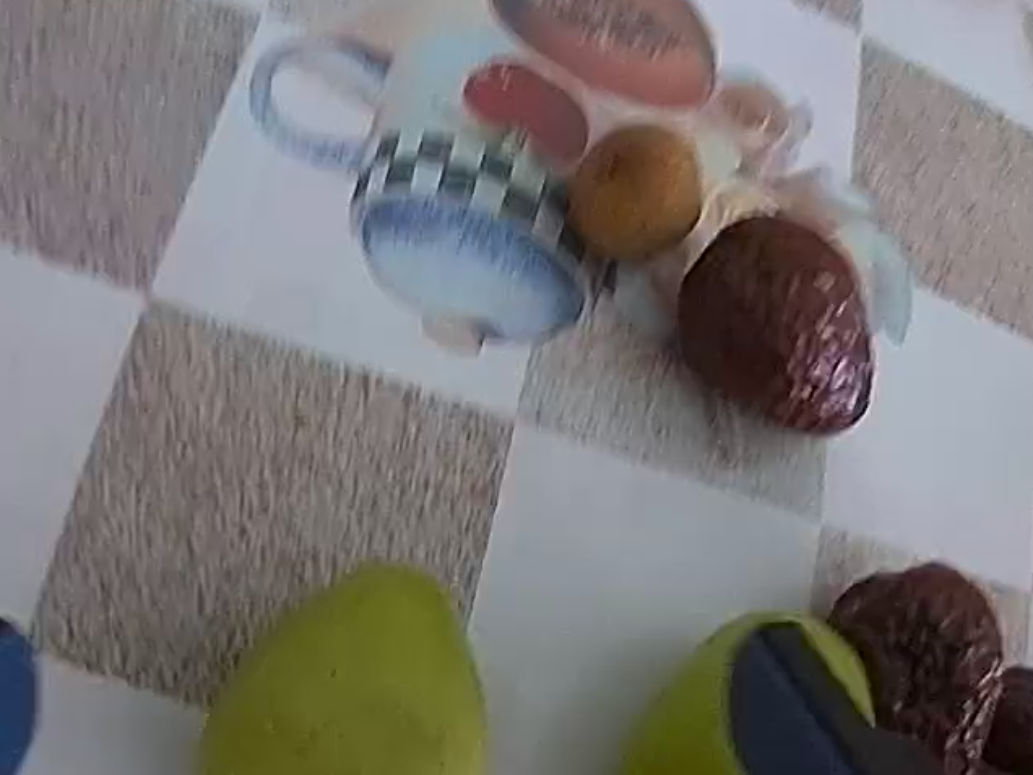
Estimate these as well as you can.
If I crop a thin strip at a time from the right side, which of the small brown fruit near 634,199 or the green fruit near 345,741 stays in the picture longer?
Answer:
the green fruit
To push the green fruit near 345,741 away from the small brown fruit near 634,199, should I put my hand on the left or right side of the green fruit near 345,741, as seen from the camera?
Answer:
right
